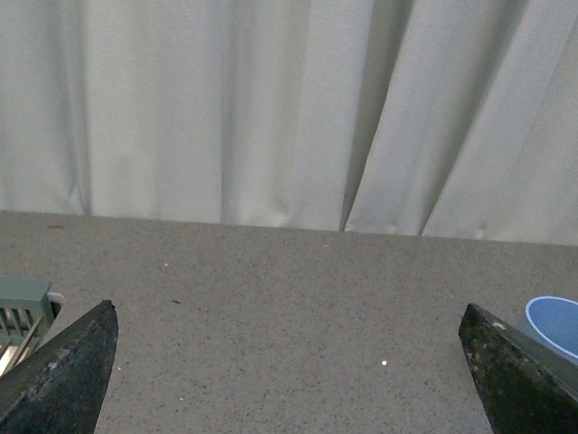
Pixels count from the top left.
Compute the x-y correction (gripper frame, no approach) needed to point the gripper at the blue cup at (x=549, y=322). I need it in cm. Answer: It's 27.8cm right and 19.1cm down.
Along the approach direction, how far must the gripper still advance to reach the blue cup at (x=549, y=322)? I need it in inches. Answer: Close to 8.6in.
